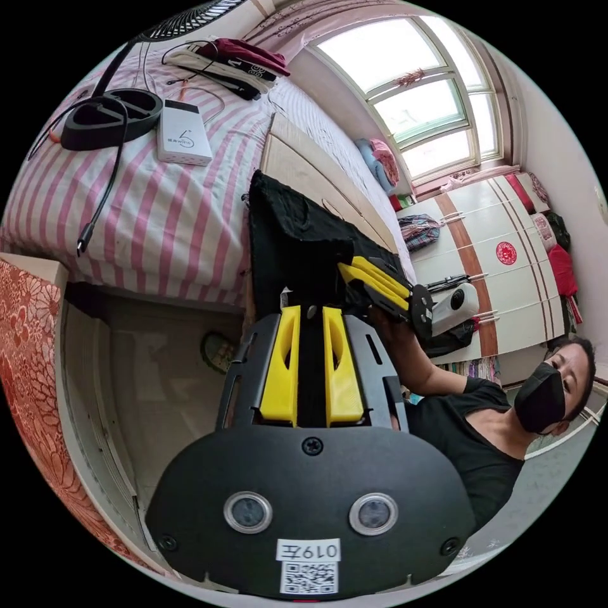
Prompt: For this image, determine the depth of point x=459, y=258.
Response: Maybe 89.2 in.

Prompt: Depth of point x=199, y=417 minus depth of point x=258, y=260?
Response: Approximately 17.0 in.

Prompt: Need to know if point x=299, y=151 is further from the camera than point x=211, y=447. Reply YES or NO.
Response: YES

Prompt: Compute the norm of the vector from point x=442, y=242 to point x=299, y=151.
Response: About 125.3 in, straight-line.

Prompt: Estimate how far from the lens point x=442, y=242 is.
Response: Its depth is about 97.9 in.

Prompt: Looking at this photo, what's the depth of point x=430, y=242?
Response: Close to 101.9 in.

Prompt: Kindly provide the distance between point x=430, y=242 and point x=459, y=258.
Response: About 23.3 in.

